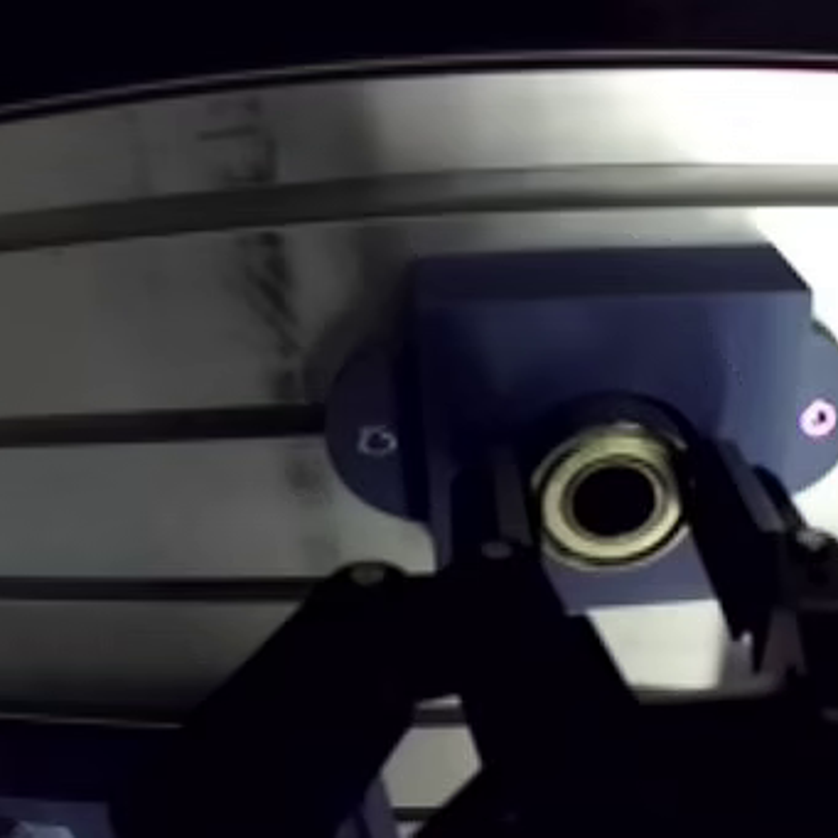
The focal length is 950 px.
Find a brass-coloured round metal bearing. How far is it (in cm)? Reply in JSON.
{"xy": [605, 480], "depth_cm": 17.8}
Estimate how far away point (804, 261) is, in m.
0.19
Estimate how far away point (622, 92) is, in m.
0.17
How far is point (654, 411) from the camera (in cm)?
17.4
